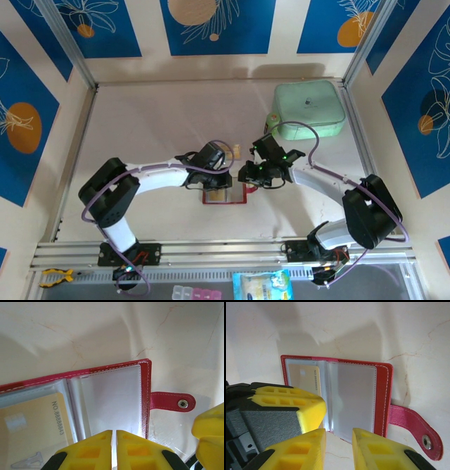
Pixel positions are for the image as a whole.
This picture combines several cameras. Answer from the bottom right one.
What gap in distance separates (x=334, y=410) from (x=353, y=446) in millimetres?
89

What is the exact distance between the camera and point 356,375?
0.465ft

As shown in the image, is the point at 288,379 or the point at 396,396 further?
the point at 288,379

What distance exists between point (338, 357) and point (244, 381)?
0.883 ft

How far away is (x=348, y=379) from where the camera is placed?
0.149 metres

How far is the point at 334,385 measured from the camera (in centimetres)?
16.0

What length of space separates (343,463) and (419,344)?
18.0cm

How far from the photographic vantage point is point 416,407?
4.69 inches

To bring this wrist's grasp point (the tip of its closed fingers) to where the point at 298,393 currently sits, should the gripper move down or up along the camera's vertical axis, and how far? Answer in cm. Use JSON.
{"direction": "up", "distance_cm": 2.6}

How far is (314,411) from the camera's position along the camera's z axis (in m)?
0.119

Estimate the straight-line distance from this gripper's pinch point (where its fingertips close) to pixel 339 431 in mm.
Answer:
92

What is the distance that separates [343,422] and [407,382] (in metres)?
0.091

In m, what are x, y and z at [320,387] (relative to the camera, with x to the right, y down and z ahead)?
(-0.020, 0.002, 0.165)

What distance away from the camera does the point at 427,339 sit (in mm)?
101

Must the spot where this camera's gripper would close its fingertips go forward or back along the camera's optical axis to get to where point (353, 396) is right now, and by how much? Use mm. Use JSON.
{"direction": "forward", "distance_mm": 59}

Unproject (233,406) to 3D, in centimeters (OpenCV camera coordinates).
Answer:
(-7.2, 1.4, 9.5)

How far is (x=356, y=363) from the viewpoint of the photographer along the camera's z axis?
137 mm

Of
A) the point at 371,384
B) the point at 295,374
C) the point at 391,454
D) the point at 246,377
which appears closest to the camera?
the point at 391,454

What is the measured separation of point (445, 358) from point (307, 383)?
14.0cm

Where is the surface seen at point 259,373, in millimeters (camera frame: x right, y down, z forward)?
(-149, -23, 262)

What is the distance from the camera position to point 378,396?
0.131 m

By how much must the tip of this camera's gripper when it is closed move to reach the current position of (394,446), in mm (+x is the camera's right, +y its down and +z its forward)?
(27, -4, -28)

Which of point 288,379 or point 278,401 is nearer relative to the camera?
point 278,401

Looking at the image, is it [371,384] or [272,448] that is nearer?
[272,448]

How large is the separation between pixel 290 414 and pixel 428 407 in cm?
11.1

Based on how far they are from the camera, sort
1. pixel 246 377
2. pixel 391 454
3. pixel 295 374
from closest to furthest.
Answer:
pixel 391 454 < pixel 295 374 < pixel 246 377

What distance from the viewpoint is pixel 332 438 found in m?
0.196
